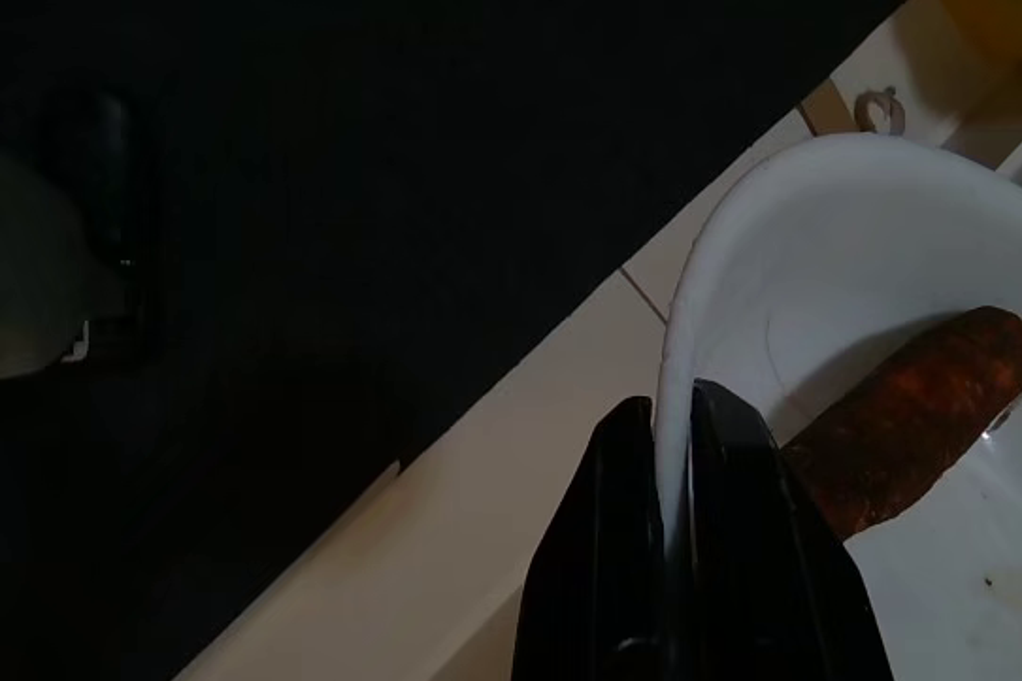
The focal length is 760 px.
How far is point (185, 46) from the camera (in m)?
0.552
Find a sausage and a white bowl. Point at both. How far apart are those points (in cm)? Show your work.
Sausage: at (906, 417), depth ≈ 13.4 cm
White bowl: at (981, 591), depth ≈ 15.2 cm
Gap in the image plane ≈ 4.5 cm
Depth gap = 15.2 - 13.4 = 1.8 cm
Total distance = sqrt(gap in the image plane^2 + depth gap^2) = sqrt(4.5^2 + 1.8^2) = 4.8 cm
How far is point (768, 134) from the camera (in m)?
0.756
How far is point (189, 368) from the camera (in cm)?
57.8
